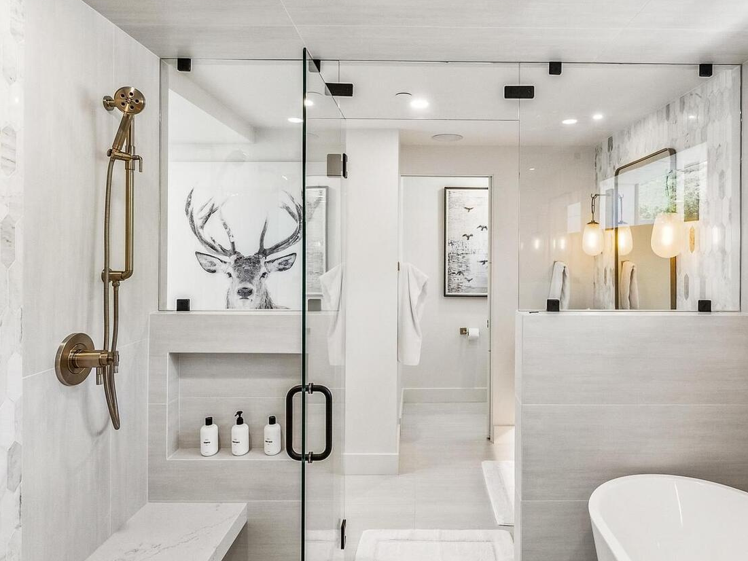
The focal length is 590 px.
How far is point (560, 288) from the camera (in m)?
2.46
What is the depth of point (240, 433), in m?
2.34
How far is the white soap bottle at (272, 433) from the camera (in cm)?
234.8
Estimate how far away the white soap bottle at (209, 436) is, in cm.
233.2
